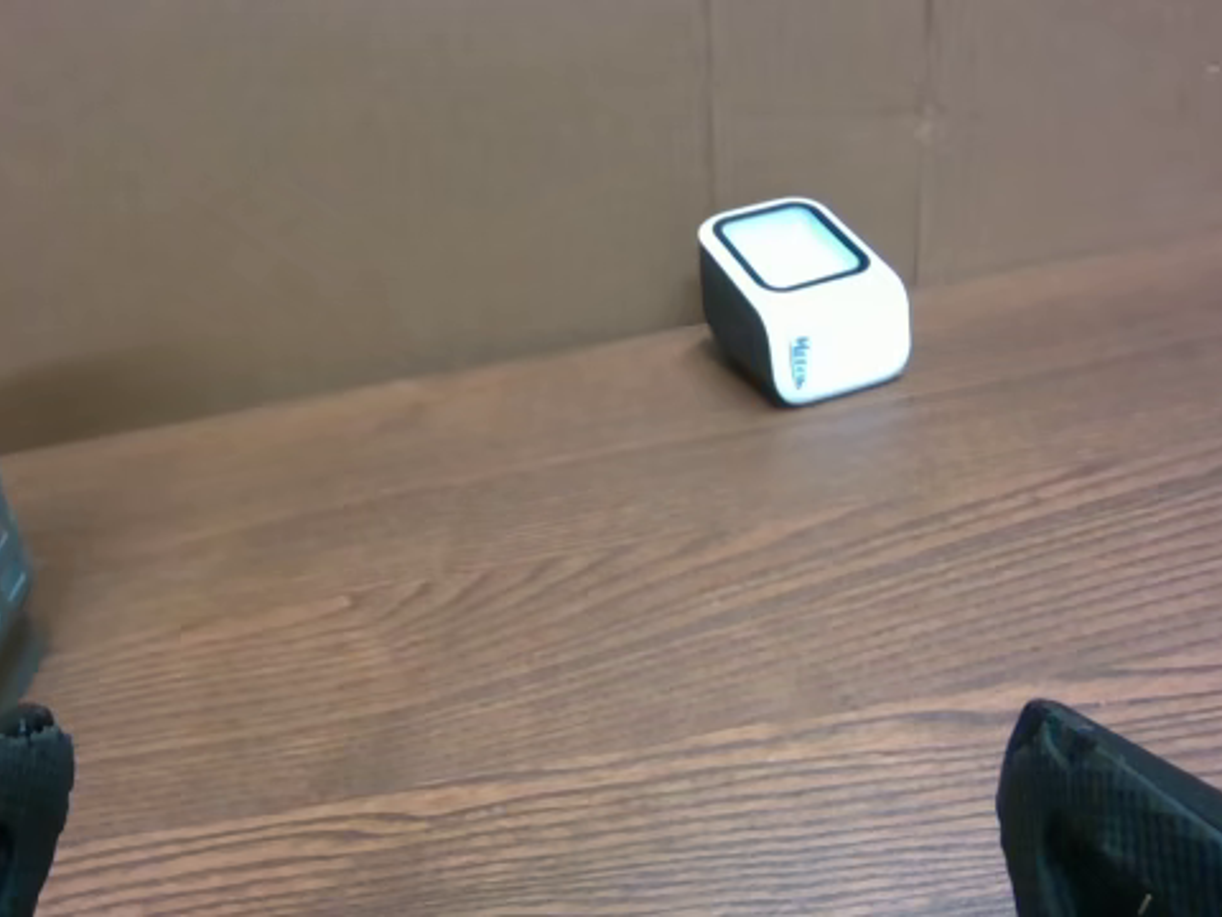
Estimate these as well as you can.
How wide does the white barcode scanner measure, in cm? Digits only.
12.1
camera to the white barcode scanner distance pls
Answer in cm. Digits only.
46.5
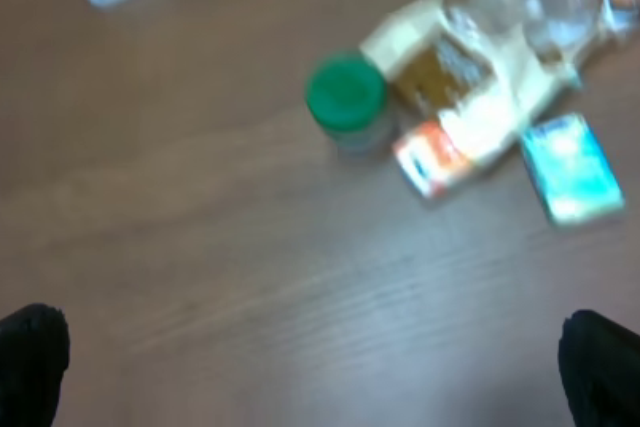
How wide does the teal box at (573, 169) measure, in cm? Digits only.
5.6
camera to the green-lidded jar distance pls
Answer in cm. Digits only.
41.0
